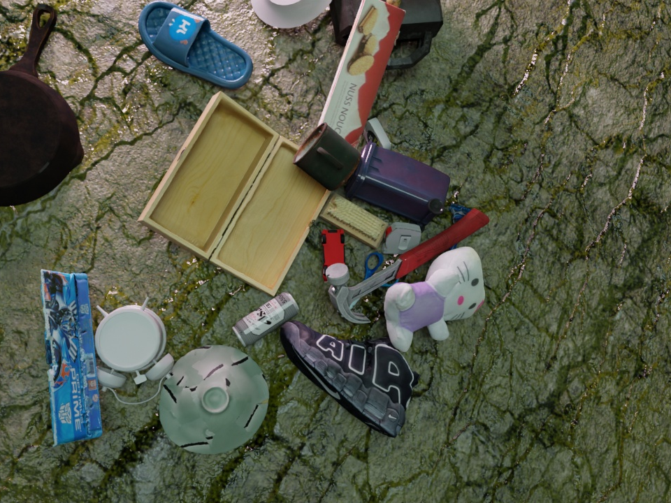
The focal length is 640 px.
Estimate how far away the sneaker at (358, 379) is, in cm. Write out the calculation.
Opposite edges: (283, 324), (404, 422)
Physical size across the line of sight: about 25.3 cm
Size in pixels = sqrt((404 - 283)^2 + (422 - 324)^2) = 156 px
Distance from the camera = focal length * physical size / size in pixels = 640 * 25.3 / 156 = 103.8 cm
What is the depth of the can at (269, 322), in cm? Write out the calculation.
Opposite edges: (237, 337), (294, 299)
Physical size across the line of sight: about 11.2 cm
Size in pixels = sqrt((294 - 237)^2 + (337 - 299)^2) = 69 px
Distance from the camera = focal length * physical size / size in pixels = 640 * 11.2 / 69 = 103.9 cm
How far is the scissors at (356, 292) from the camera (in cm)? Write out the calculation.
Opposite edges: (328, 291), (401, 261)
Physical size across the line of sight: about 13.5 cm
Size in pixels = sqrt((401 - 328)^2 + (291 - 261)^2) = 79 px
Distance from the camera = focal length * physical size / size in pixels = 640 * 13.5 / 79 = 109.4 cm
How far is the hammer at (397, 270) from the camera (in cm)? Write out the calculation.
Opposite edges: (326, 281), (489, 218)
Physical size across the line of sight: about 29.2 cm
Size in pixels = sqrt((489 - 326)^2 + (281 - 218)^2) = 175 px
Distance from the camera = focal length * physical size / size in pixels = 640 * 29.2 / 175 = 106.8 cm
